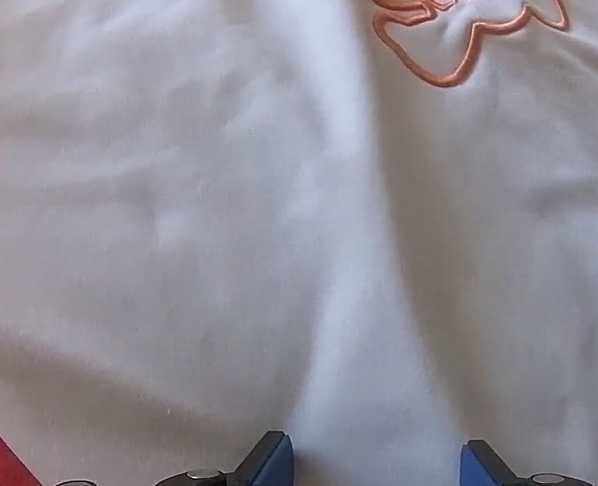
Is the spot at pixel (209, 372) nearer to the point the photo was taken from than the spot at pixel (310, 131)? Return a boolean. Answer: True
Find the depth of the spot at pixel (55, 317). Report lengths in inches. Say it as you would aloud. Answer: Six inches.
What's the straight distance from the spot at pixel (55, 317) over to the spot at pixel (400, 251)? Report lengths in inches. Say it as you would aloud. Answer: Four inches.
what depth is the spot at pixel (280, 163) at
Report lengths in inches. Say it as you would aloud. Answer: Seven inches.
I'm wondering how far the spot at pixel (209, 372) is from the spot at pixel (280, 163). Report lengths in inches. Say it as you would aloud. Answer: Three inches.
